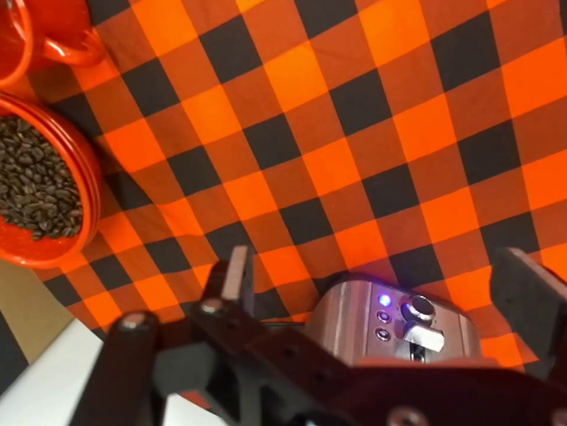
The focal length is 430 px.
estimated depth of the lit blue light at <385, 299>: 364 mm
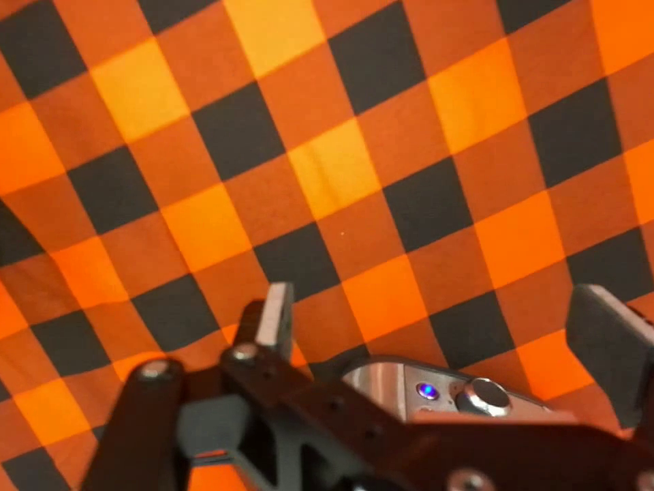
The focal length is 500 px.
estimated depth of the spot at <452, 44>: 241 mm
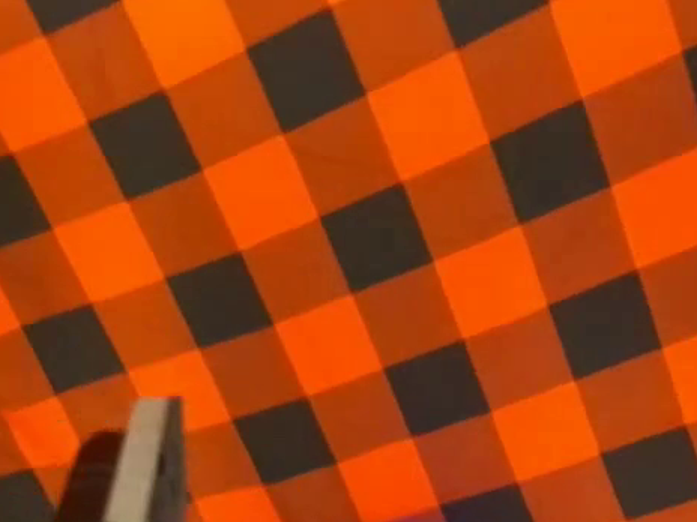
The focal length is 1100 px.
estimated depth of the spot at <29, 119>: 487 mm
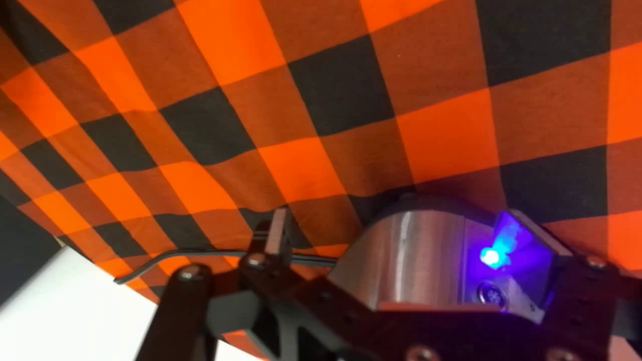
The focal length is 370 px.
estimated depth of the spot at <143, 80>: 195 mm
